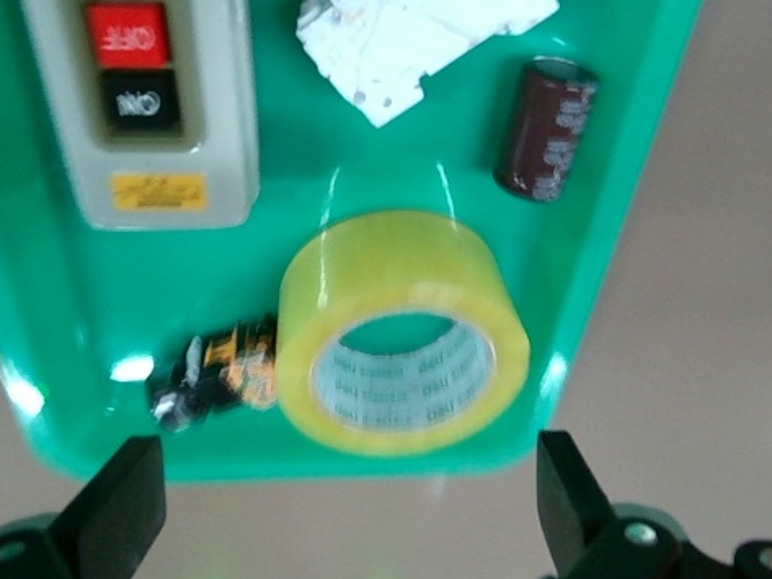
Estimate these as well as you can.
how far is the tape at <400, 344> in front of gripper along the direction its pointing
16.8 cm
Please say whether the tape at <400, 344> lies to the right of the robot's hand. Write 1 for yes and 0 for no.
1
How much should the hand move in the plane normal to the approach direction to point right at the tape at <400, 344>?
right 1.4 cm; down 2.6 cm
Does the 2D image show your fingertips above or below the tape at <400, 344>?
below
